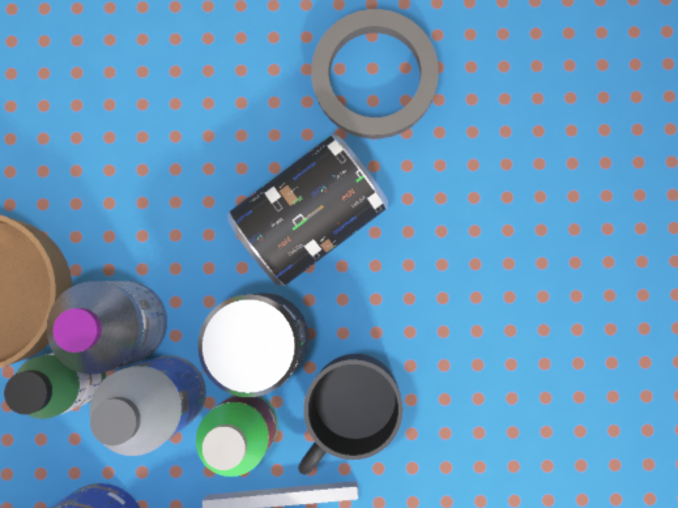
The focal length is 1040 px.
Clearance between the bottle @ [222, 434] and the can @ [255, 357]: 8 millimetres
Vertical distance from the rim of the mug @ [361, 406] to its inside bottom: 78 millimetres
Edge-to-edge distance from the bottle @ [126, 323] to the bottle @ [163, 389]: 4 millimetres
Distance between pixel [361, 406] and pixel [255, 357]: 137 millimetres
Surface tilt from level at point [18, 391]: 0°
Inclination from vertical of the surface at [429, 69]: 90°
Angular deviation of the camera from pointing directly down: 3°
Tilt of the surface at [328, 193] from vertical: 85°
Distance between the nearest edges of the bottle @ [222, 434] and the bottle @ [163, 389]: 12 millimetres
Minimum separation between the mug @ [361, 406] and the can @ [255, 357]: 16 millimetres
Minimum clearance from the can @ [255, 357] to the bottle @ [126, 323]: 44 millimetres
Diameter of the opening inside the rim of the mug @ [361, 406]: 67 millimetres
